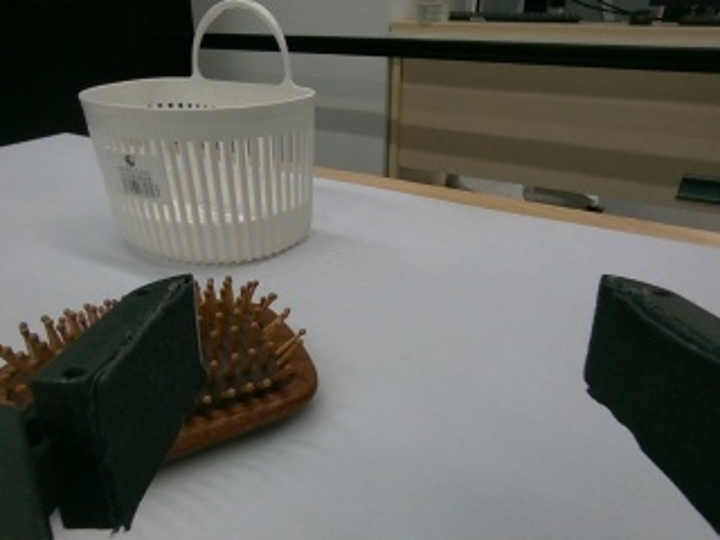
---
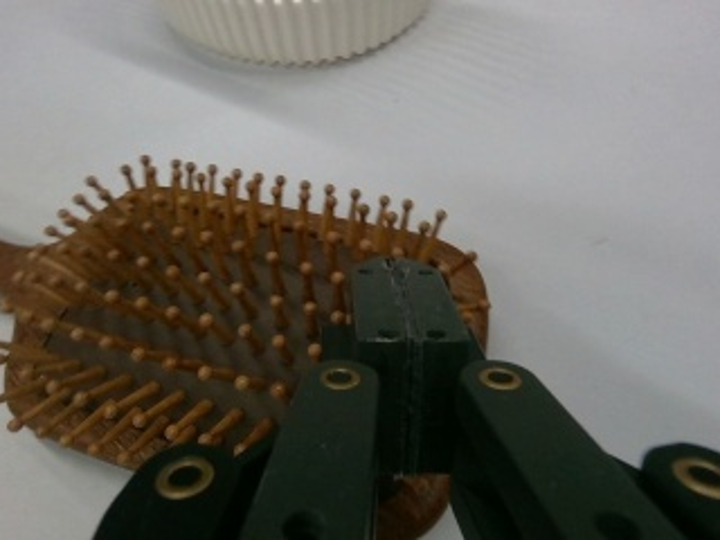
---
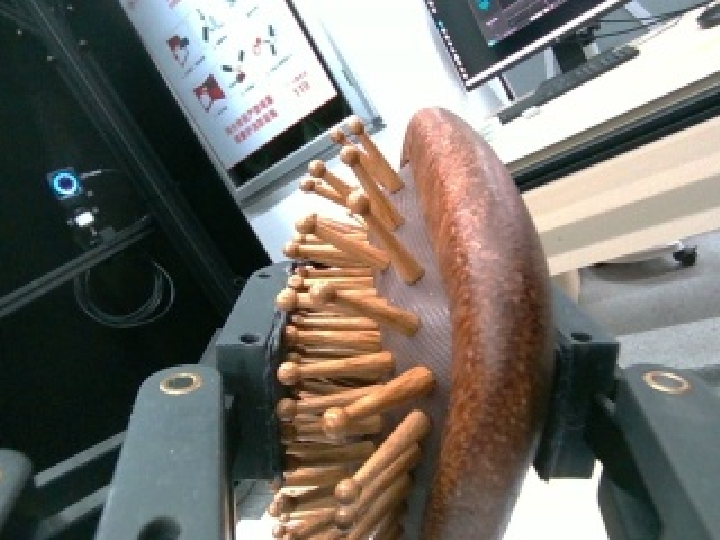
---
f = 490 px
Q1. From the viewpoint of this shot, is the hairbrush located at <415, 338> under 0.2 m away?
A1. yes

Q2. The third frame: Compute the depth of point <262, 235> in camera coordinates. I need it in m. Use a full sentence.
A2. From the lens, point <262, 235> is about 1.689 m away.

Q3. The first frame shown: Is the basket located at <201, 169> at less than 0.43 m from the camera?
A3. yes

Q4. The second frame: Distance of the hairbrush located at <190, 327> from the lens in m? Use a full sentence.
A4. The distance from the camera to the hairbrush located at <190, 327> is 0.117 m.

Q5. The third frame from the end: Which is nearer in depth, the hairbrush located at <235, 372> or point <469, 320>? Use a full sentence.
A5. Looking at the hairbrush located at <235, 372> and point <469, 320>, the camera sits closer to the hairbrush located at <235, 372>.

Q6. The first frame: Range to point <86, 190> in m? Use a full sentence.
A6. Point <86, 190> is at a depth of 0.452 m.

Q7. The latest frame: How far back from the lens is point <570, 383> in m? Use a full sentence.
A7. The z-distance from the camera to point <570, 383> is 0.081 m.

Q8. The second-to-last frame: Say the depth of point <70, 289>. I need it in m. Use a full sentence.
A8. As far as I can tell, point <70, 289> is 0.125 m from the camera.

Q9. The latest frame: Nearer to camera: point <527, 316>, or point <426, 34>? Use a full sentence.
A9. Between point <527, 316> and point <426, 34>, the one closer to the camera is point <527, 316>.

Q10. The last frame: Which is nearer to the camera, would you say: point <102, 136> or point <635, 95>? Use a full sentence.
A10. Of point <102, 136> and point <635, 95>, the shallower in depth is point <635, 95>.

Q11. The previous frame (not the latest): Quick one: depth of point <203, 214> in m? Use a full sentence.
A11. Point <203, 214> appears at a camera distance of 0.137 m.

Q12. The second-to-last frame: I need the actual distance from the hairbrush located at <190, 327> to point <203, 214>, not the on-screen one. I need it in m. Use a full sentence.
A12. The hairbrush located at <190, 327> and point <203, 214> are 0.036 m apart.

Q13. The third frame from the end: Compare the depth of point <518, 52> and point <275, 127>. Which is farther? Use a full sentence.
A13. Between point <518, 52> and point <275, 127>, the greater distance from the camera belongs to point <518, 52>.

